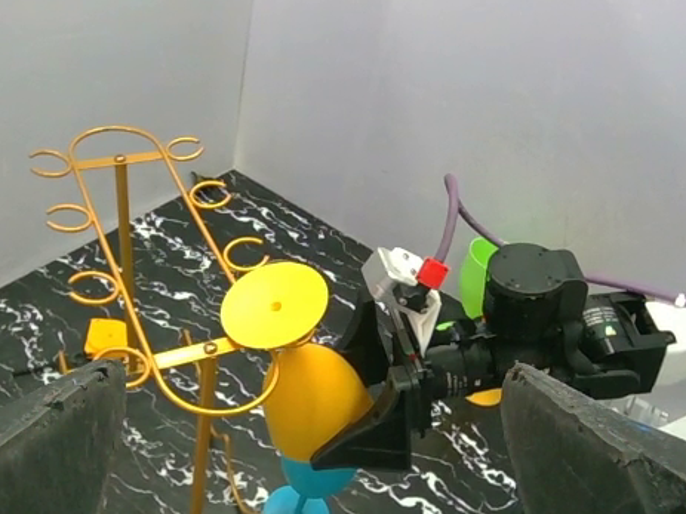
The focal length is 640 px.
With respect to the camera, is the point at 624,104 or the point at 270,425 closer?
the point at 270,425

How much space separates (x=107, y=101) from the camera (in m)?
0.865

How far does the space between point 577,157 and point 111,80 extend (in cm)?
61.7

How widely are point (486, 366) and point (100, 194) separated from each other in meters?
0.665

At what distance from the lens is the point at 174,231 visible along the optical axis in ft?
3.337

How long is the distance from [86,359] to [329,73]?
0.546 m

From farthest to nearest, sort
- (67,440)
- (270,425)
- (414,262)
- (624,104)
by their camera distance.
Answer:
(624,104), (270,425), (414,262), (67,440)

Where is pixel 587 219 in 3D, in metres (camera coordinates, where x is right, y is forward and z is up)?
(0.325, 0.868, 0.048)

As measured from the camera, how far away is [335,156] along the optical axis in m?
1.059

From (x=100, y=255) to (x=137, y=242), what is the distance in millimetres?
64

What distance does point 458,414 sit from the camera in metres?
0.861

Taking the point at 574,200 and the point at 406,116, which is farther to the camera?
the point at 406,116

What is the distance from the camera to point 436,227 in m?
1.011

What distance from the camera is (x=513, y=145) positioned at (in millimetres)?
881

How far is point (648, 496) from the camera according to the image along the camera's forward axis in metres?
0.085

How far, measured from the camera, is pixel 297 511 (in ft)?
2.234

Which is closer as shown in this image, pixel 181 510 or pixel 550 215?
pixel 181 510

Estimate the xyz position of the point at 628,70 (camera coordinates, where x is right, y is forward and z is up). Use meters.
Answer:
(0.329, 0.762, 0.214)

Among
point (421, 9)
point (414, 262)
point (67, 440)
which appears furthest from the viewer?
point (421, 9)

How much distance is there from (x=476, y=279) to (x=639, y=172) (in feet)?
0.781

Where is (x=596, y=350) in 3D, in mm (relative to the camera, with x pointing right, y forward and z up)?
(194, 493, -72)

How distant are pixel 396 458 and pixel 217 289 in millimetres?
505

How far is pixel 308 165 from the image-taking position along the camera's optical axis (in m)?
1.099
